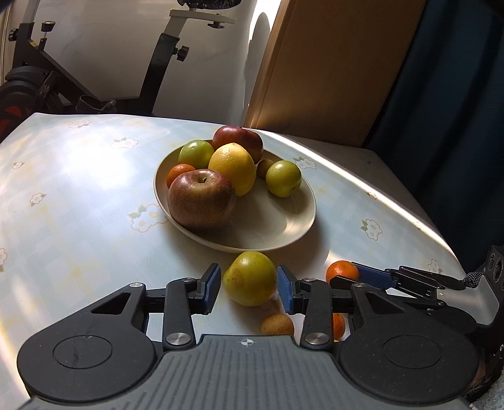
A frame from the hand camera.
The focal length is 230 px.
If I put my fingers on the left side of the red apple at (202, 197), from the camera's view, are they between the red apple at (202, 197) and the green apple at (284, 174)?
no

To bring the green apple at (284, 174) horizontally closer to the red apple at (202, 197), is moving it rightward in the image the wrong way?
yes

